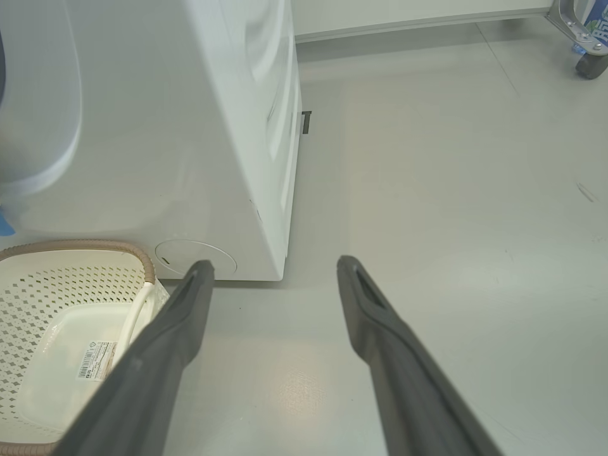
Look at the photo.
1. What is the distance between the camera and the washing machine near (156, 126), in m? Just the number.
0.233
2. Tell me the distance between the camera and the point at (247, 230). Use m. Just the number.
0.345
3. Say which is more distant from the camera: the point at (19, 209) or the point at (556, 268).
point at (556, 268)
